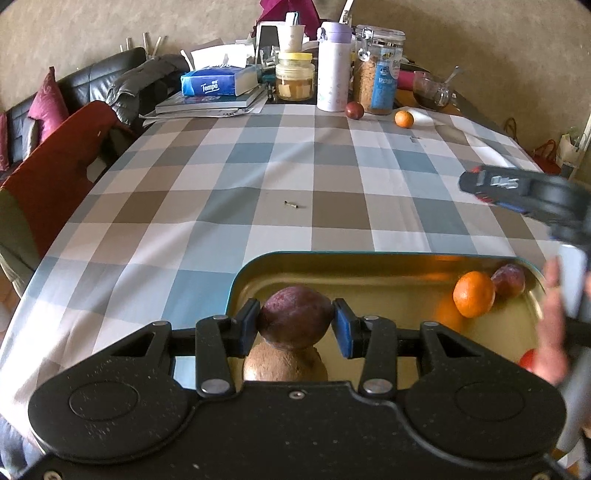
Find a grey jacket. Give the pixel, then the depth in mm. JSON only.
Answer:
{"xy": [144, 85], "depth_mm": 635}

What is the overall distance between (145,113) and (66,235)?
1.838ft

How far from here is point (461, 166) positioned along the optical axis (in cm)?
39.3

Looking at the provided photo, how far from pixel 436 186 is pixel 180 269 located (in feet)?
1.119

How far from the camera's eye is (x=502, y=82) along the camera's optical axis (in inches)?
47.87

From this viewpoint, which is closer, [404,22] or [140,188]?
[140,188]

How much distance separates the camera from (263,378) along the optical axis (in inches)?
5.72

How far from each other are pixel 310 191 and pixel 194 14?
1.640m

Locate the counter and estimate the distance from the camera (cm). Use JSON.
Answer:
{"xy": [259, 166], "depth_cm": 37.0}

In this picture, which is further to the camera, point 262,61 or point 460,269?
point 262,61

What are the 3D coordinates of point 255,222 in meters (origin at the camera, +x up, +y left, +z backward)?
(0.020, 0.045, -0.294)

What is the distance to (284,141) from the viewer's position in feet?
1.390

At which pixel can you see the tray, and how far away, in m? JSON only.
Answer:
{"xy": [369, 270], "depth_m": 0.232}

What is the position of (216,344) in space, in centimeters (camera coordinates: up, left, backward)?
(-3.4, 2.7, -8.3)

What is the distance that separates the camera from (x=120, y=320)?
20.7 cm

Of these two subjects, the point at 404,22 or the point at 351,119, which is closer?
the point at 351,119

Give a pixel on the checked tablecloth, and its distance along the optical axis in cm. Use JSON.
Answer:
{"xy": [296, 177], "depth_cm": 35.2}

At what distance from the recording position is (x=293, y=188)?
33.5 centimetres

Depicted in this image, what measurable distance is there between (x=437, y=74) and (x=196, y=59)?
1.462 meters

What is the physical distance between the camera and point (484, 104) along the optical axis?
136.6 cm

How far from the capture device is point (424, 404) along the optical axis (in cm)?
5.0
